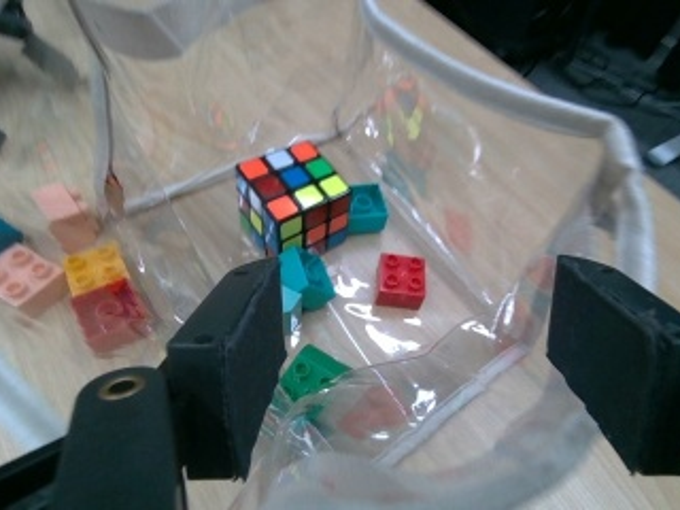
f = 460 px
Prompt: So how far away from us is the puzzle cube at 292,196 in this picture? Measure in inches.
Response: approximately 11.5 in

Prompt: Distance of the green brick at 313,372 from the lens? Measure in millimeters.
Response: approximately 266 mm

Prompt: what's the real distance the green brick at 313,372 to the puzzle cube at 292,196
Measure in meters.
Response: approximately 0.108 m

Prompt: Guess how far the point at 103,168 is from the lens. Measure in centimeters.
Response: approximately 29.2 cm

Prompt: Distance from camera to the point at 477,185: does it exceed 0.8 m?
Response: nope

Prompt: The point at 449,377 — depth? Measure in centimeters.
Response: approximately 29.3 cm

